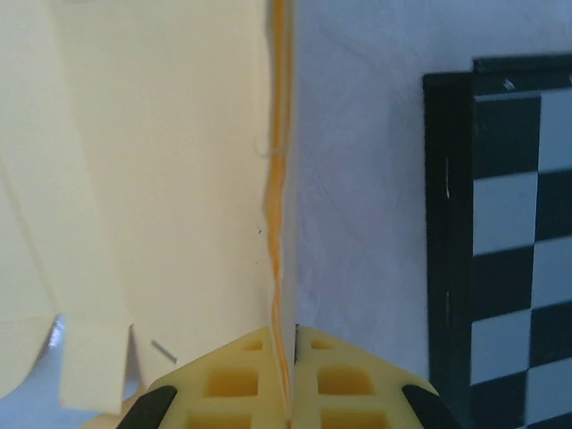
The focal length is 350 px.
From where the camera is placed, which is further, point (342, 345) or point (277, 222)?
point (277, 222)

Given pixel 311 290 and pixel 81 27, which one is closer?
pixel 81 27

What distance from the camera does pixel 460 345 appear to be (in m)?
0.204

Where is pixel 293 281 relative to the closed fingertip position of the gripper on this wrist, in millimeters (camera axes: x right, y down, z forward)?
(6, 5, 121)

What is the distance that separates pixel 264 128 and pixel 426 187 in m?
0.106

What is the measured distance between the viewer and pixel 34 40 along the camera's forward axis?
0.520ft

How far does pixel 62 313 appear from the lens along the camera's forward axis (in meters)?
0.182

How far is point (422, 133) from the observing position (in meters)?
0.210

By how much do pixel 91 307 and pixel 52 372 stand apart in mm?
42

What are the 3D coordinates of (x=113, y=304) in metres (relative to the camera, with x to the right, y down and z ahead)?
(-0.090, 0.047, 0.186)

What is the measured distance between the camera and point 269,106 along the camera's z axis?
188mm

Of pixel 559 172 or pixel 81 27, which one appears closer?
pixel 81 27

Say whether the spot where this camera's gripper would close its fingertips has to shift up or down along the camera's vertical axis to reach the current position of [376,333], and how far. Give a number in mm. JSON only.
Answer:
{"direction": "down", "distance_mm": 42}

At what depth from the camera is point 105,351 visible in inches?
7.28

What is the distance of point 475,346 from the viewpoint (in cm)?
19.7

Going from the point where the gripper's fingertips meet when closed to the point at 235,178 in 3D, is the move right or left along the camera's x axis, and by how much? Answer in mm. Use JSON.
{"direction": "left", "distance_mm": 26}

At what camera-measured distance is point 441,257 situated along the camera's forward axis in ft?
0.690

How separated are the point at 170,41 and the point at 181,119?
0.037 meters

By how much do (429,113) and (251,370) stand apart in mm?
186

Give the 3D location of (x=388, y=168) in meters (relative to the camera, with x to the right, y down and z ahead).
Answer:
(0.064, -0.028, 0.209)

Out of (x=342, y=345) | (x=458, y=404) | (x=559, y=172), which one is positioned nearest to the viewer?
(x=342, y=345)

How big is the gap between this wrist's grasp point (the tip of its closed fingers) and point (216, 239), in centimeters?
10.7

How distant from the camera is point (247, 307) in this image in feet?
0.659

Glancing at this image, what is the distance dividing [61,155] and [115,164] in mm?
25

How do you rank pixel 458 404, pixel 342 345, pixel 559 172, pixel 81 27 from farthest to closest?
1. pixel 458 404
2. pixel 559 172
3. pixel 81 27
4. pixel 342 345

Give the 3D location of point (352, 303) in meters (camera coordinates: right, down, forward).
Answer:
(0.044, 0.055, 0.221)
